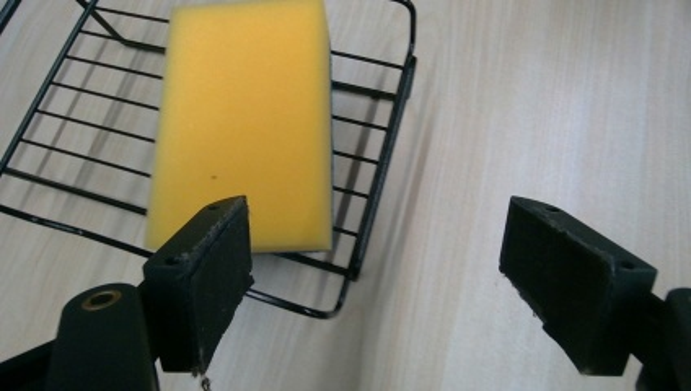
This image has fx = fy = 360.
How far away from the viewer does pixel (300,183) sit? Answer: 139 mm
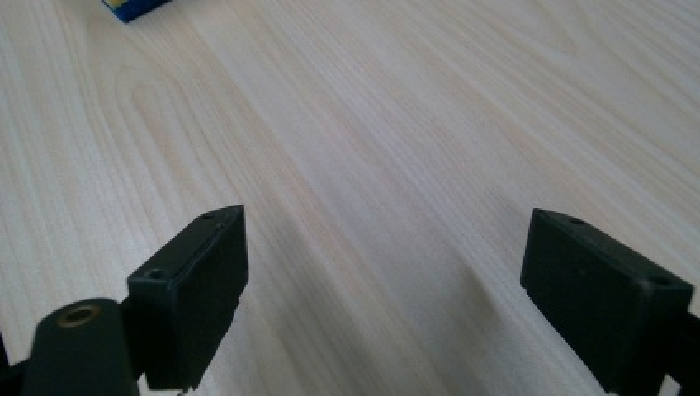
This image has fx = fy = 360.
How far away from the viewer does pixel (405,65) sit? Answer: 157 mm
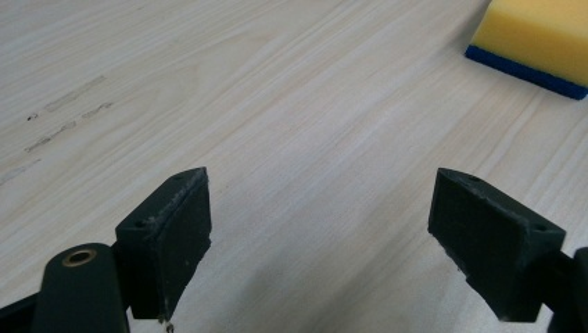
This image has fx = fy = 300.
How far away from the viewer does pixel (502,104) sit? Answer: 173 mm
